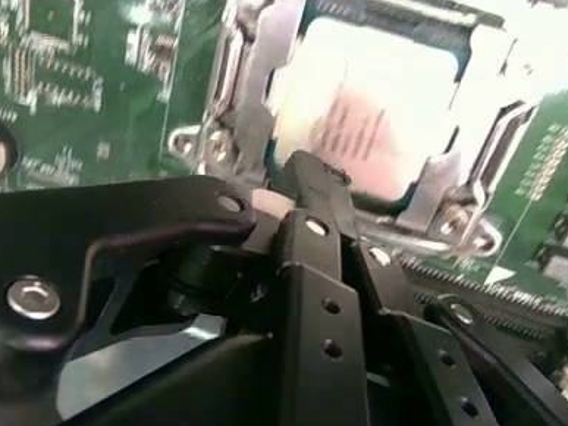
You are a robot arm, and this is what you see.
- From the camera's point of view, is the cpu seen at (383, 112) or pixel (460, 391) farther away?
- the cpu seen at (383, 112)
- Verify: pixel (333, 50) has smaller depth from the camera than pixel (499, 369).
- no
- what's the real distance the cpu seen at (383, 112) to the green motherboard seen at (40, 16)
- 10 centimeters
